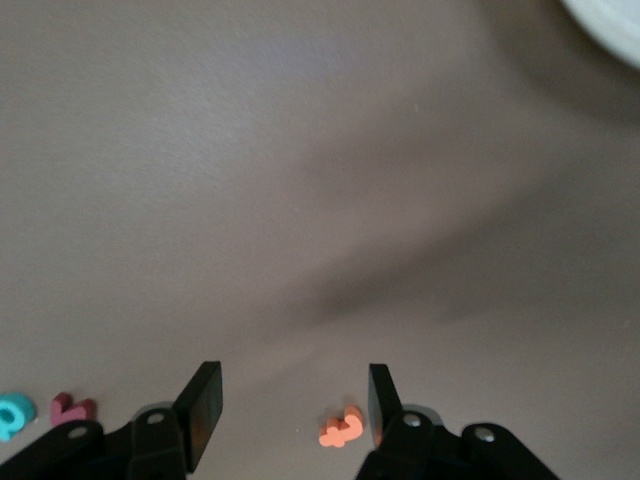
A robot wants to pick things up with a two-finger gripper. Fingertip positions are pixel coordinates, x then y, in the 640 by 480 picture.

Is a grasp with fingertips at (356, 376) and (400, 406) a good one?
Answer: No

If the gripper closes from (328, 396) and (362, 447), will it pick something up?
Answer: Yes

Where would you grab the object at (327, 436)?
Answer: [[322, 405], [359, 444]]

